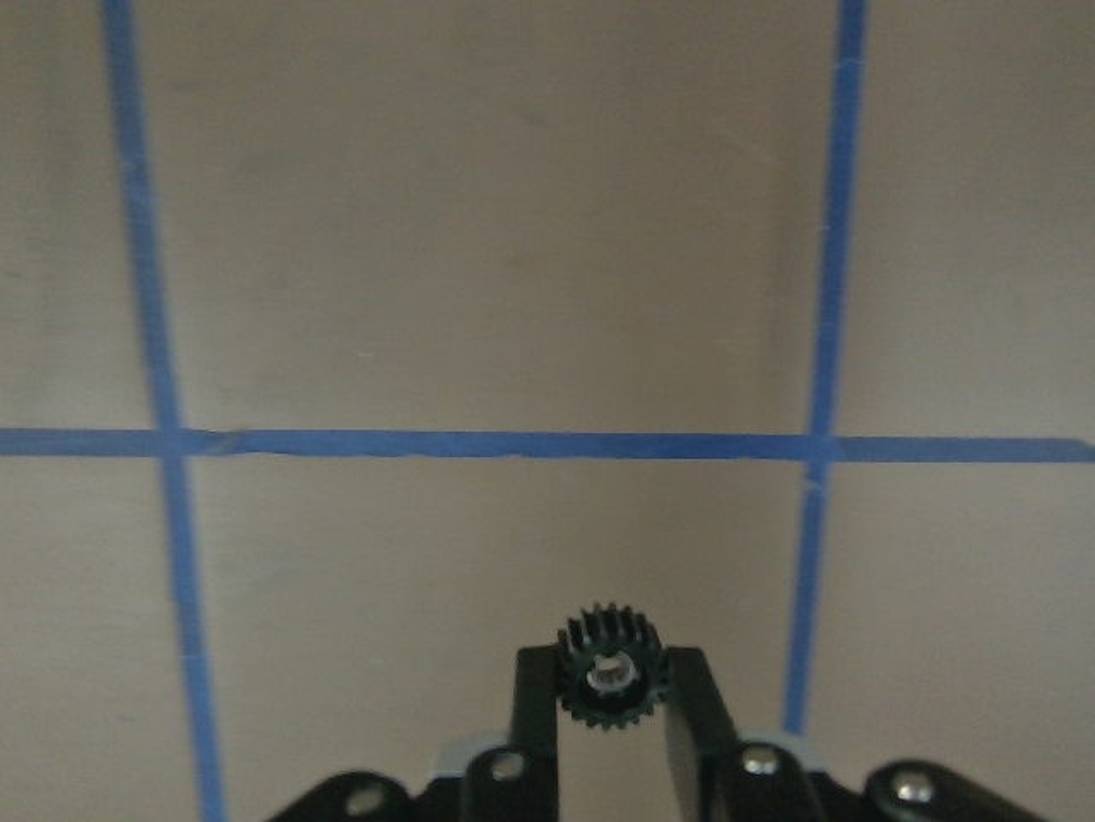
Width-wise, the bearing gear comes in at 2 centimeters.
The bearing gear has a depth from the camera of 15 centimeters.
